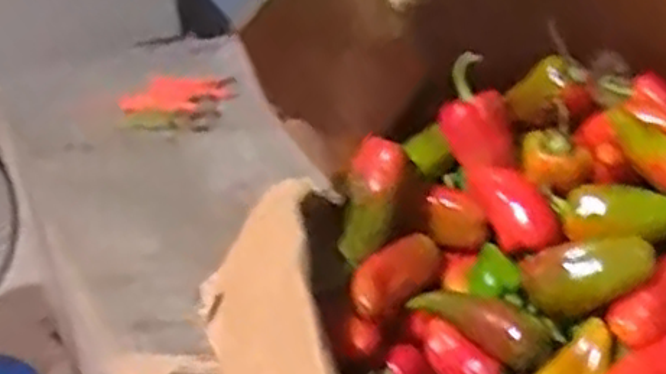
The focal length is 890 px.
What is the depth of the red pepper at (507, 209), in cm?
55.9
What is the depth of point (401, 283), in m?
0.534
